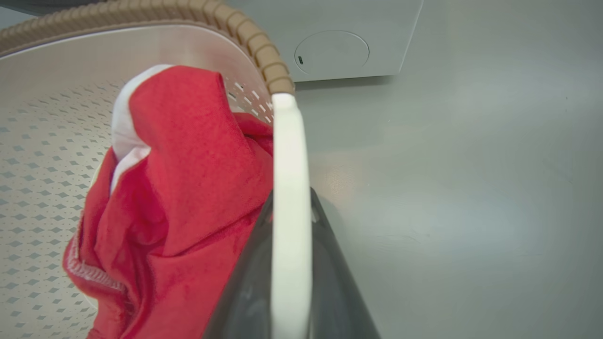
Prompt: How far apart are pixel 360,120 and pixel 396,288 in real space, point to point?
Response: 9.2 inches.

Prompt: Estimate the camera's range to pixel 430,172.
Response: 11.8 inches.

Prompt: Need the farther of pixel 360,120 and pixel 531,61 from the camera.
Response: Pixel 531,61.

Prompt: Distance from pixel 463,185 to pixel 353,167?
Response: 5.7 inches.

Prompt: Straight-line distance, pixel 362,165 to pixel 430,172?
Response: 3.5 inches.

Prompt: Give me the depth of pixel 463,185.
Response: 11.8 inches.

